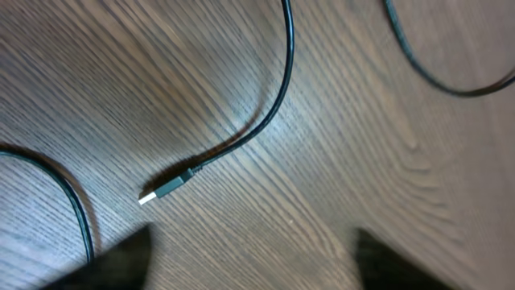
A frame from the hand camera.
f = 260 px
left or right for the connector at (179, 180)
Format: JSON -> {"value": "left"}
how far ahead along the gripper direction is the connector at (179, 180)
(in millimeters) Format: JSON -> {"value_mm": 81}
